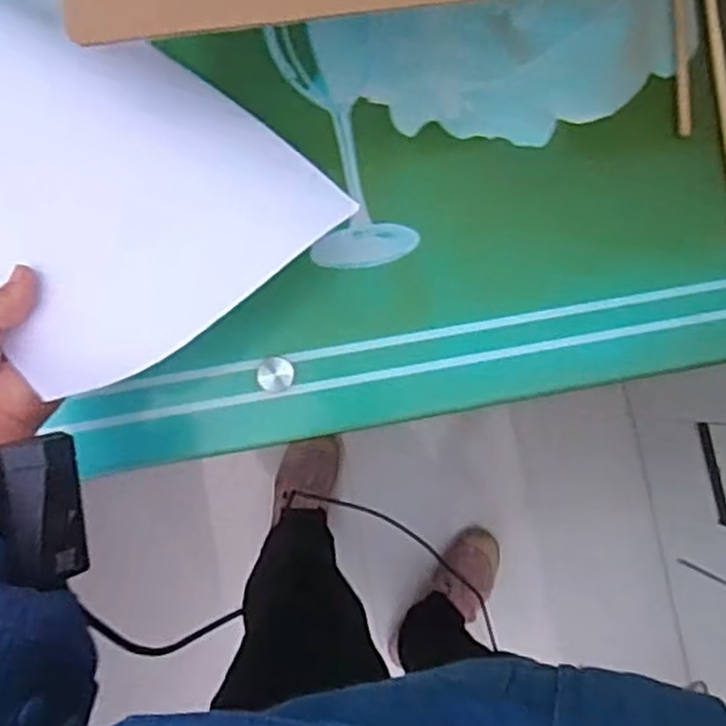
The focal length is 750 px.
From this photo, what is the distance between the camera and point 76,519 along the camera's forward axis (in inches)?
14.63

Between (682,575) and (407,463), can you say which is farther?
(407,463)

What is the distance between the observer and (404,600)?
1.223 m

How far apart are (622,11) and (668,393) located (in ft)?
2.122

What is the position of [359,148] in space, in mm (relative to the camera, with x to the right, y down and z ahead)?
(-2, -159, 547)

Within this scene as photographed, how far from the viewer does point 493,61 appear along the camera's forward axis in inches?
21.57

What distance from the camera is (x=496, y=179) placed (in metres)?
0.554

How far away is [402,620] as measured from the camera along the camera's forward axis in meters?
1.216

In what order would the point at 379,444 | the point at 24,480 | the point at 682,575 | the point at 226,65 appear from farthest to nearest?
1. the point at 379,444
2. the point at 682,575
3. the point at 226,65
4. the point at 24,480

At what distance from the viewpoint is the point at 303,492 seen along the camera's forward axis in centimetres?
119.7

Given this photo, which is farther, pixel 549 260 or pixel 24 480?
pixel 549 260

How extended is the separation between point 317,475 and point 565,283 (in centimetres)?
72.8

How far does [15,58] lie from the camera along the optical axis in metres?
0.495

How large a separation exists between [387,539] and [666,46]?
910mm

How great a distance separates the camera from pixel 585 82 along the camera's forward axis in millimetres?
546

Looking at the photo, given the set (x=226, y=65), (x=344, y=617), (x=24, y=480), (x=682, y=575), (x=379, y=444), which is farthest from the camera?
(x=379, y=444)

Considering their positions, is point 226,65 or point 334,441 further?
point 334,441

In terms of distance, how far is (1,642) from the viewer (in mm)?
346

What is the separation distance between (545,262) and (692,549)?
73.1 cm

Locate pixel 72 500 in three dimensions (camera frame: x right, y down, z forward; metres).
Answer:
(-0.137, 0.064, 0.370)

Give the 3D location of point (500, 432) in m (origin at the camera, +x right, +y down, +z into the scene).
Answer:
(0.389, 0.192, 2.097)

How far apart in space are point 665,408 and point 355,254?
73.3 centimetres

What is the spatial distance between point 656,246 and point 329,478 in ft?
2.515
